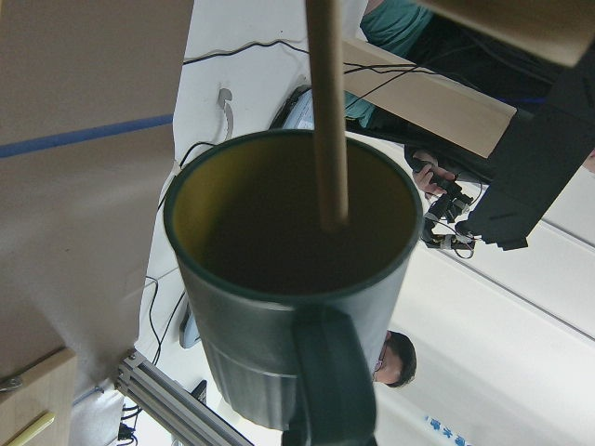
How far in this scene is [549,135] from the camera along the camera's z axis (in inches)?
31.82

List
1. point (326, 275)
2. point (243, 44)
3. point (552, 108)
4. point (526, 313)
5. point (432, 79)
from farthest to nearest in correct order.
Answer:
point (526, 313)
point (432, 79)
point (552, 108)
point (243, 44)
point (326, 275)

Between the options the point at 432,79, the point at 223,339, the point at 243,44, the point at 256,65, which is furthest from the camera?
the point at 432,79

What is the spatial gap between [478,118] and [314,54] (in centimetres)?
85.1

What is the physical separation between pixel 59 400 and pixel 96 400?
11.4 centimetres

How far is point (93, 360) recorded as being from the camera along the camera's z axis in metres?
0.561

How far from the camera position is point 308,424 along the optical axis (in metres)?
0.095

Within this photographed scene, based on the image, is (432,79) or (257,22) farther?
(432,79)

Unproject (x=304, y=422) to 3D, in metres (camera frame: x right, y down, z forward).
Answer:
(0.002, 0.057, 0.125)

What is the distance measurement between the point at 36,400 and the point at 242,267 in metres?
0.435

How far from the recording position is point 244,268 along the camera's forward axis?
0.174 m

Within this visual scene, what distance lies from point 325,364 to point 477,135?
2.882ft

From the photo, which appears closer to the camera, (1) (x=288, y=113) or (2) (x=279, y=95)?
(2) (x=279, y=95)

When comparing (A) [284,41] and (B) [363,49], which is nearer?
(A) [284,41]

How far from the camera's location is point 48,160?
344 mm

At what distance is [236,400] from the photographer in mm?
144

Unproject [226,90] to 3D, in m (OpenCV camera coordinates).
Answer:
(-0.110, -0.208, 0.666)

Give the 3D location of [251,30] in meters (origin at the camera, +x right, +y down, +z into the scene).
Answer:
(-0.070, -0.293, 0.647)

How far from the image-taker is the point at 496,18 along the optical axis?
87 mm

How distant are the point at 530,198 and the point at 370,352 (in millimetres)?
860

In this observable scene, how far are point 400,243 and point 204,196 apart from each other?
6.6cm

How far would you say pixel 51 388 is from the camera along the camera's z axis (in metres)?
0.486

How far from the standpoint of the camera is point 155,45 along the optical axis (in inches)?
14.85
